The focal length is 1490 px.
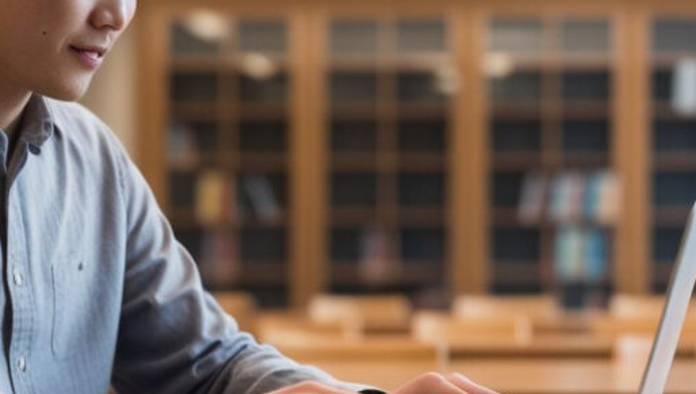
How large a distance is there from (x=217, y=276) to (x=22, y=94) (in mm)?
7996

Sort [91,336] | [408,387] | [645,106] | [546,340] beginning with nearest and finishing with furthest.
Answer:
1. [408,387]
2. [91,336]
3. [546,340]
4. [645,106]

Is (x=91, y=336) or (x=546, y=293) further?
(x=546, y=293)

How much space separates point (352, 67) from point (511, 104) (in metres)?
1.01

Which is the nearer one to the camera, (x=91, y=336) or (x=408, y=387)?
(x=408, y=387)

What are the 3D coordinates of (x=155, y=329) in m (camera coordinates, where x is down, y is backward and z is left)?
(0.15, -1.63, 0.21)

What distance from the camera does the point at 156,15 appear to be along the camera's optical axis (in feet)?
30.7

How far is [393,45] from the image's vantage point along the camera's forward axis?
367 inches

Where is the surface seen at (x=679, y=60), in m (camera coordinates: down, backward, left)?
(-0.83, -9.08, -2.01)

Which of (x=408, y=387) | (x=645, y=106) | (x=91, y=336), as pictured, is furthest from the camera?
(x=645, y=106)

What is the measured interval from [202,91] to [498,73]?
1.85m

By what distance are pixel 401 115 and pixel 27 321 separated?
26.1 ft

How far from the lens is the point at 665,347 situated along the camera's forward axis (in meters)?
1.12

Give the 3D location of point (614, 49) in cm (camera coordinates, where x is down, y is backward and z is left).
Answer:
(-90, -914, -163)

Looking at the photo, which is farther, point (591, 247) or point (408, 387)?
point (591, 247)

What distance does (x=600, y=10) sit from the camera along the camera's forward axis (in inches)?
361

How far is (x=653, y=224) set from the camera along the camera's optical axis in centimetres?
918

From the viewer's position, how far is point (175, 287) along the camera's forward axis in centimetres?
165

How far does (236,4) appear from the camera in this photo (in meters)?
9.34

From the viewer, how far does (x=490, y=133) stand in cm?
932

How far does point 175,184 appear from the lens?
9395 millimetres

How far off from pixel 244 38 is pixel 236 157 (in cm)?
74

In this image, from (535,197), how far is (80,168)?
7.81 metres
